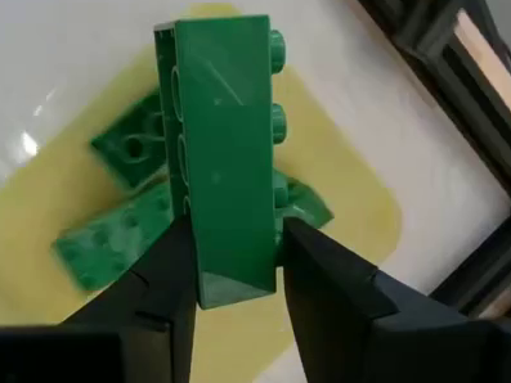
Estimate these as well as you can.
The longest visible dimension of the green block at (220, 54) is 6.1 cm.
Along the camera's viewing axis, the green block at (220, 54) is 8.5 cm out.
